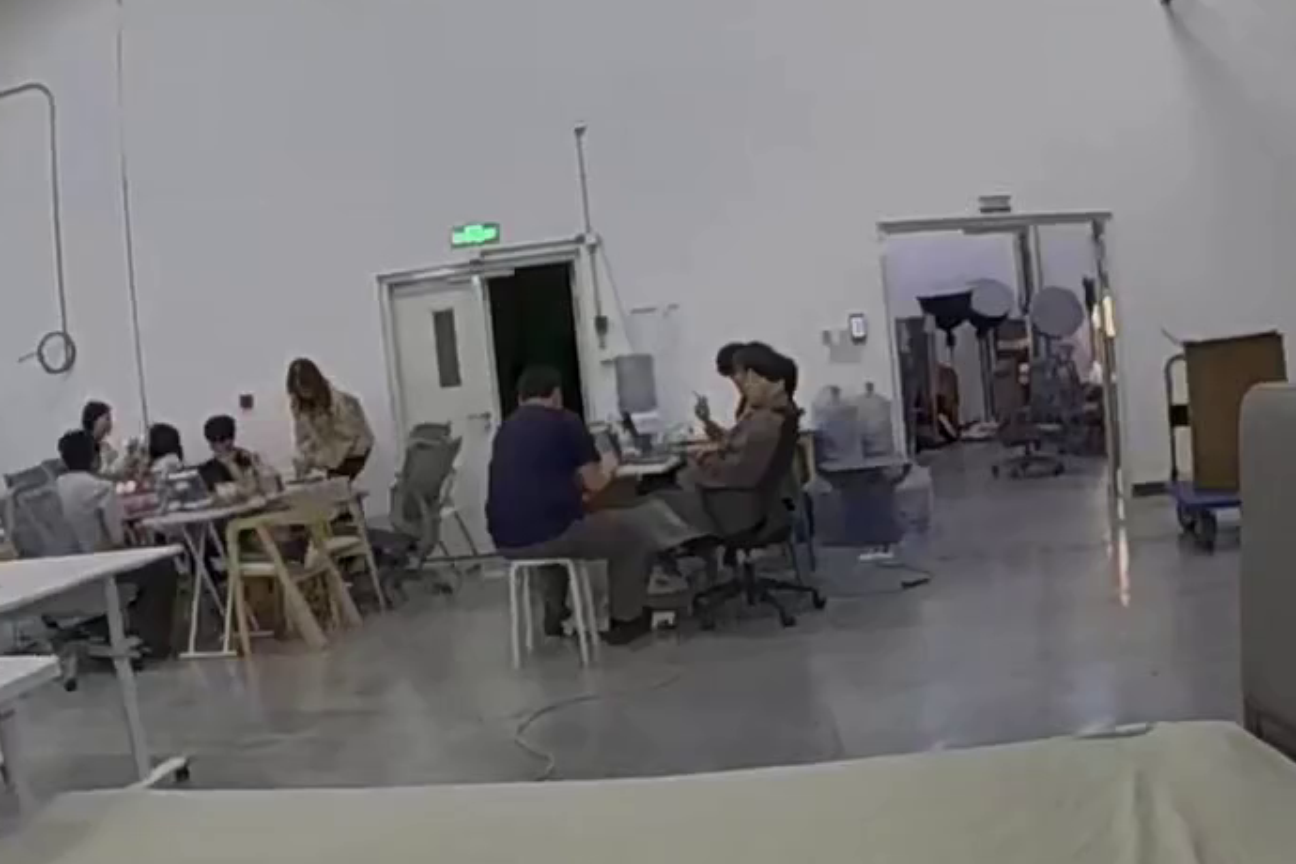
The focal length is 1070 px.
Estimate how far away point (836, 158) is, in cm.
693.8
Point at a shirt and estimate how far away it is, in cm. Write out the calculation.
Position in the image: (541, 455)
Edges: (516, 552), (558, 406)
Size in pixels = sqrt((558 - 516)**2 + (552 - 406)**2) = 152 px
True size ~ 60.4 cm
Distance = focal length * true size / size in pixels = 1070 * 60.4 / 152 = 425.2 cm
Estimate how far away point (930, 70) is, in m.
6.802
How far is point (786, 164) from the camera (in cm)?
696.4
